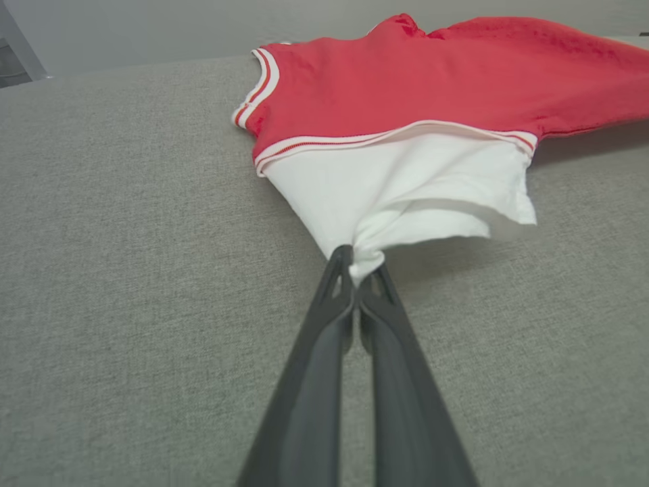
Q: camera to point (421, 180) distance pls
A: Roughly 6.5in from the viewpoint.
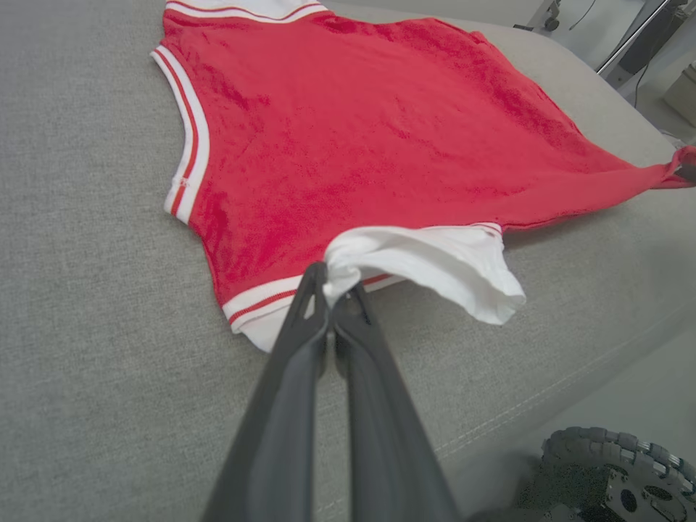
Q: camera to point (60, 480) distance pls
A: Roughly 5.5in from the viewpoint.
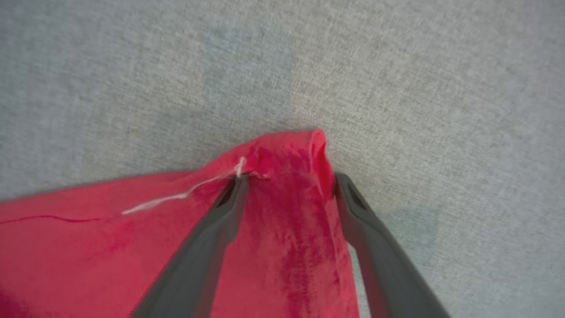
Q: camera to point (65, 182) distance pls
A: Roughly 3.6in from the viewpoint.
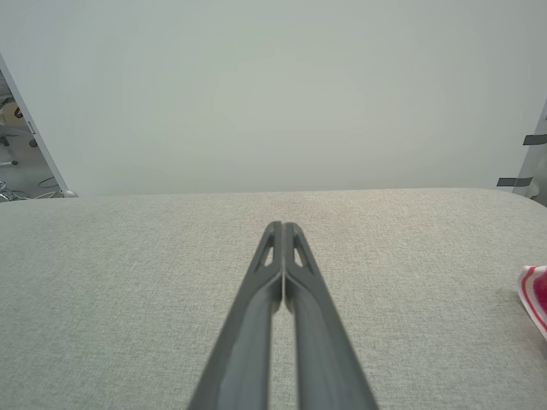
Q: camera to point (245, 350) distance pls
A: Roughly 2.4in from the viewpoint.
